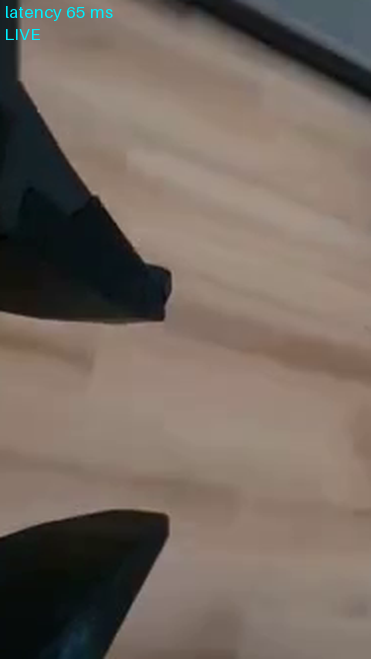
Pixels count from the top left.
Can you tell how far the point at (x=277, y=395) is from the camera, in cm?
54.0 centimeters, roughly.
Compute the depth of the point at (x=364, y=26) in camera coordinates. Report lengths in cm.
Close to 178.1 centimeters.
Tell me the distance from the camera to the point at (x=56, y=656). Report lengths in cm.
Looks like 6.7 centimeters.
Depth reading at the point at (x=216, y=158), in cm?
The point at (x=216, y=158) sits about 54.7 centimeters away.
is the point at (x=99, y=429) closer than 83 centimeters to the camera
yes
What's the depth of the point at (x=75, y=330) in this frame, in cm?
The depth is 48.2 centimeters.
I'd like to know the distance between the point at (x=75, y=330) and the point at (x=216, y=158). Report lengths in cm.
They're about 19.1 centimeters apart.
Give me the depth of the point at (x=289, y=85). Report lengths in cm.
That's 58.7 centimeters.
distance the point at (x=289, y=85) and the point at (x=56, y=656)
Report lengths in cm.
Roughly 58.9 centimeters.
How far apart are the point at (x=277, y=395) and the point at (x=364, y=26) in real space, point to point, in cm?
~158.7 centimeters
